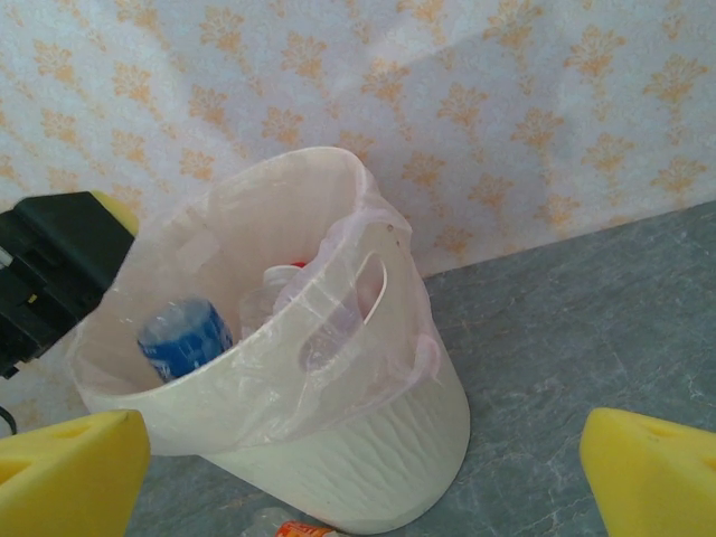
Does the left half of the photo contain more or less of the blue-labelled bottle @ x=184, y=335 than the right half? more
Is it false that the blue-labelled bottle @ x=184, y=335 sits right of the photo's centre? yes
